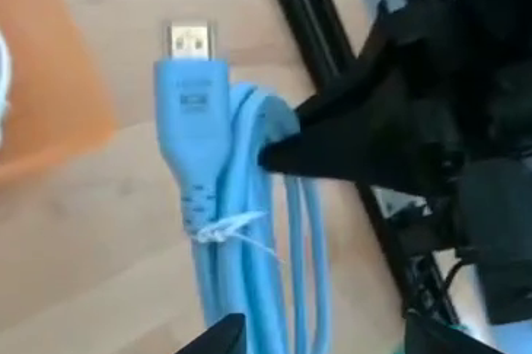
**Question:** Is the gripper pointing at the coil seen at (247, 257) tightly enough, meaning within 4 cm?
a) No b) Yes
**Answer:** b

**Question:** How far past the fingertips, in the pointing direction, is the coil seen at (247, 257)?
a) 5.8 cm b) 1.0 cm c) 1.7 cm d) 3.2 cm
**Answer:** d

